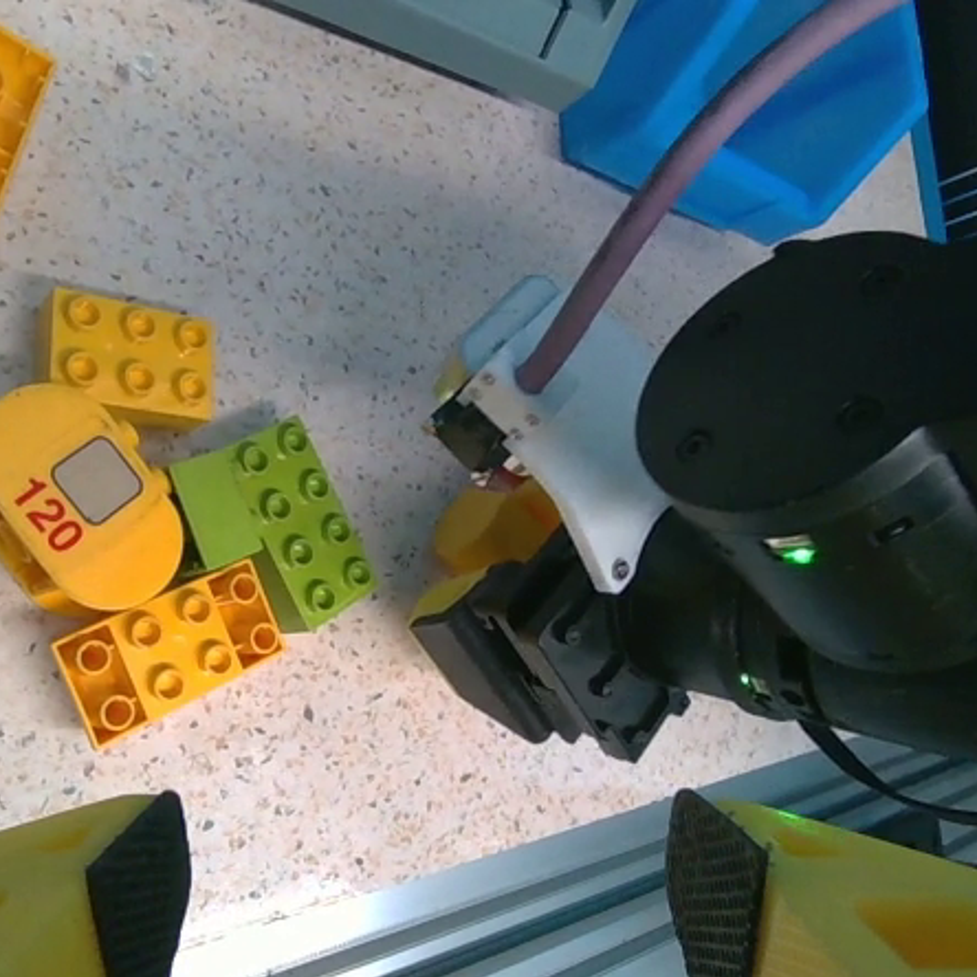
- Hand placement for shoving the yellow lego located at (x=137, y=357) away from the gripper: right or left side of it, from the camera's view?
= right
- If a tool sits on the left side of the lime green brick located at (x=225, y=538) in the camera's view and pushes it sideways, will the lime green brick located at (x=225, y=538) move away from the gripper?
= no
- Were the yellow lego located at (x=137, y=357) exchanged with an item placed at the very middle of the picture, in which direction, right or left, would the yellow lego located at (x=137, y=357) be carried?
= right
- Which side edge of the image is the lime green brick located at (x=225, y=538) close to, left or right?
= left
